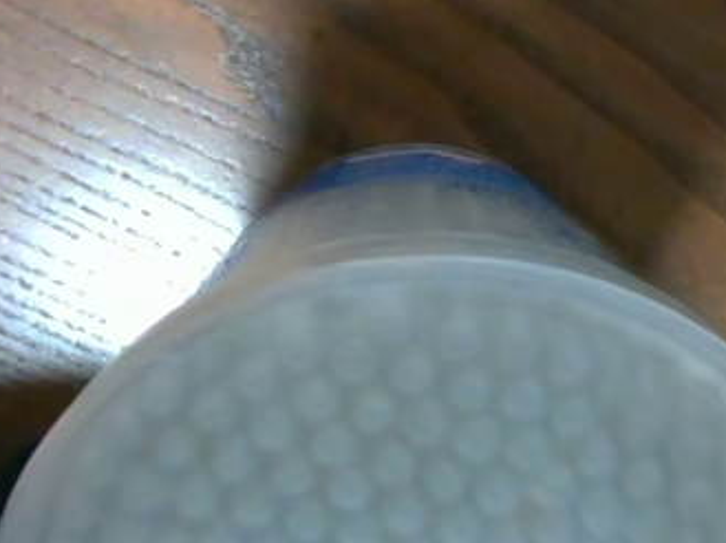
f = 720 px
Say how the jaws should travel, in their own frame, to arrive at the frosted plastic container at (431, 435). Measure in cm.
right 0.2, up 2.9, back 2.2
